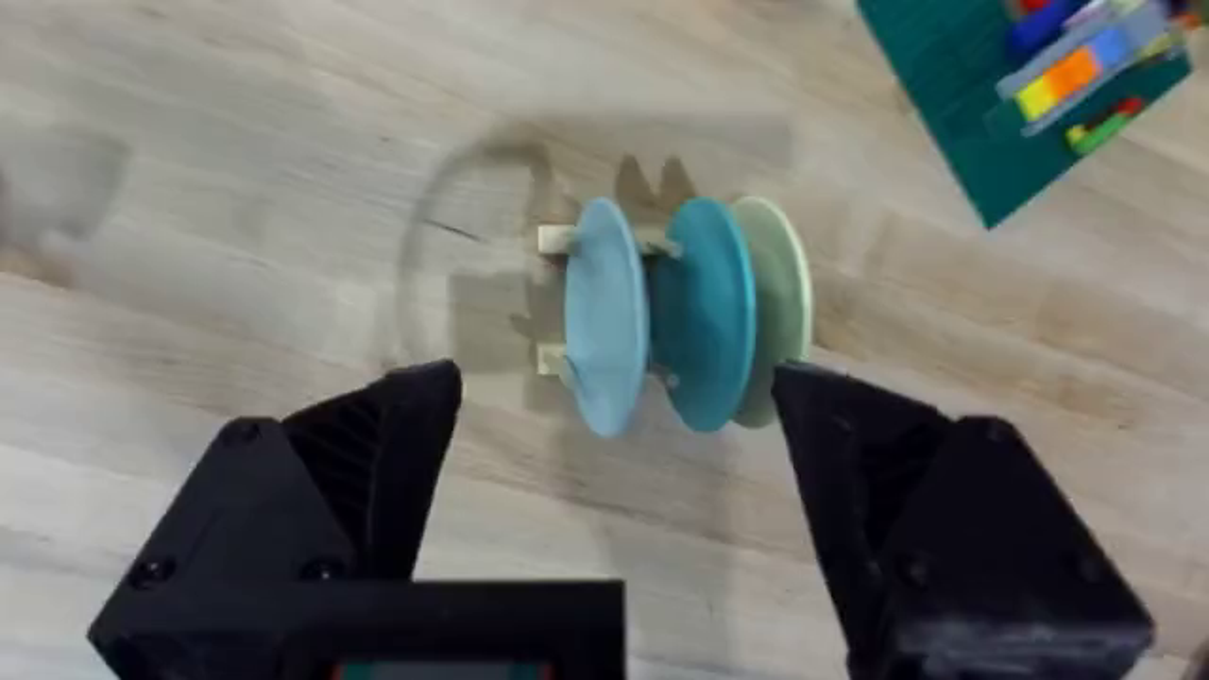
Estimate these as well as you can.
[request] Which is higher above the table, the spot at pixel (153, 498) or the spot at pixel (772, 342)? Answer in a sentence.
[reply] The spot at pixel (772, 342) is higher.
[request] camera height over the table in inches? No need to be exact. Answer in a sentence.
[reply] It's 15 inches up.
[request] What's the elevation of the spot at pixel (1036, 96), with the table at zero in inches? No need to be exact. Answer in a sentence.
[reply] Its height is 3 inches.
